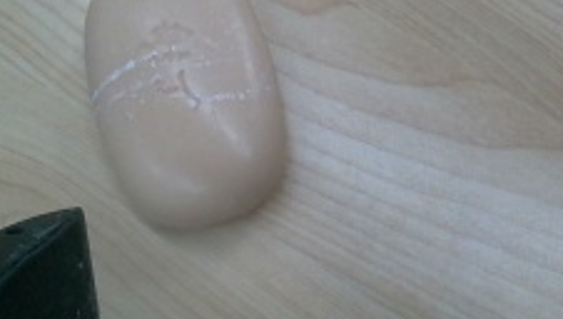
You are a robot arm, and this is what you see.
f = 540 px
Could you work out the distance between the smooth oval peach-coloured soap bar near (183, 90) and pixel (53, 150), in centimetres?
5.9 centimeters
Could you work out the distance between pixel (364, 53) and pixel (125, 78), in centimetres?
7.9 centimeters
Could you work out the distance between pixel (561, 118) and pixel (412, 73), in centimetres?
5.2 centimeters
Could you work out the distance between pixel (340, 130) and pixel (397, 43), in centimetres?
3.8 centimeters
distance from camera to pixel (412, 73), in centimetres?
18.7 centimeters
Tell me how far into the scene the smooth oval peach-coloured soap bar near (183, 90) sits, measured from the camera. Report lengths in centimetres.
16.6 centimeters
depth of pixel (397, 43)
Report lengths in centimetres.
19.0 centimeters
So how far away from us is pixel (340, 130) in this picture, in centimetres?
18.4 centimeters
